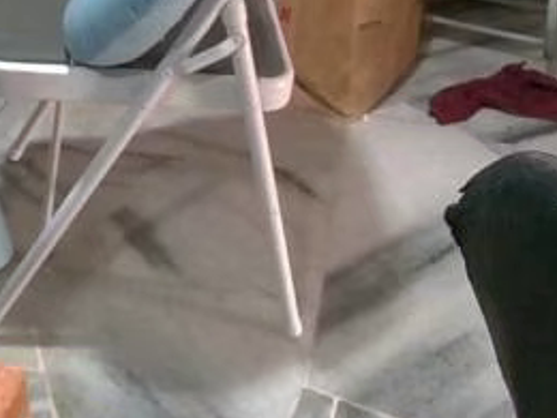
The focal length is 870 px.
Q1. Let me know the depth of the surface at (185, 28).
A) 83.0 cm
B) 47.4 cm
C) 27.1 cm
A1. A

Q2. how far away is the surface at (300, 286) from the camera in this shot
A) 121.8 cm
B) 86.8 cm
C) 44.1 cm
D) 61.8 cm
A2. A

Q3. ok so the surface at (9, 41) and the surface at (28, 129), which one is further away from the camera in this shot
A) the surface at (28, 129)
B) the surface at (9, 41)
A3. A

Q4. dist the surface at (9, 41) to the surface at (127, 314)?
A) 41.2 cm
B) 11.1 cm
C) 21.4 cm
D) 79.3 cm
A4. A

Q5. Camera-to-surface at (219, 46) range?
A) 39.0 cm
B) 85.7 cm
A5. B

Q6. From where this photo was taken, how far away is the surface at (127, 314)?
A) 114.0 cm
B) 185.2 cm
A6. A

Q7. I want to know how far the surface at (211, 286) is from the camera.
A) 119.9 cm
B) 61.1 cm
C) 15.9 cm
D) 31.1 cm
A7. A

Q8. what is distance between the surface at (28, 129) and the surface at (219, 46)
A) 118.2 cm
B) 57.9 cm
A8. B

